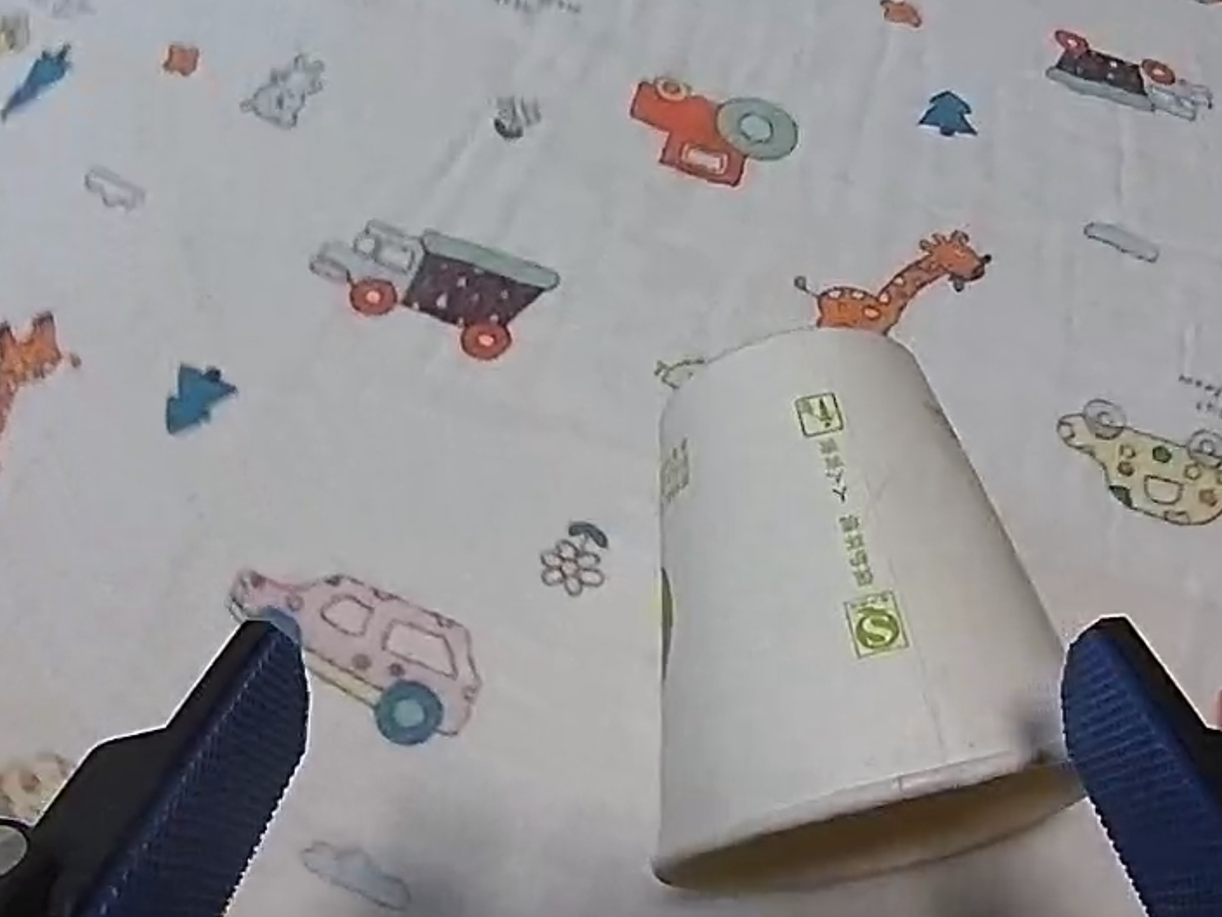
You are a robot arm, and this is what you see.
> To put the patterned cloth located at (231, 172) where the white paper cup located at (857, 640) is, should it go right or left in the photo?
right
> Look at the white paper cup located at (857, 640). Is the patterned cloth located at (231, 172) farther from the camera than that, or closer?
farther
> with the white paper cup located at (857, 640) as reference, is the patterned cloth located at (231, 172) up or down in the image
up
> Is the measured width of the white paper cup located at (857, 640) above 1 inch?
Yes
